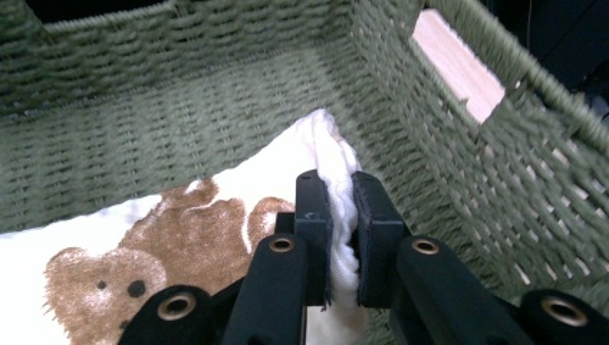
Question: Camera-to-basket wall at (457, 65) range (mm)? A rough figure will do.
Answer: 283 mm

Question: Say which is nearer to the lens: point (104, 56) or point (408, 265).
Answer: point (408, 265)

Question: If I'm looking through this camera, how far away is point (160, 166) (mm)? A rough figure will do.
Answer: 237 mm

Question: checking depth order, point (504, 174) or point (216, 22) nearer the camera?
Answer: point (504, 174)

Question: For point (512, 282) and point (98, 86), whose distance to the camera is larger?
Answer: point (98, 86)

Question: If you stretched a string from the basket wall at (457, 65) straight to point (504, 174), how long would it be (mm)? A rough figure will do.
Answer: 157 mm

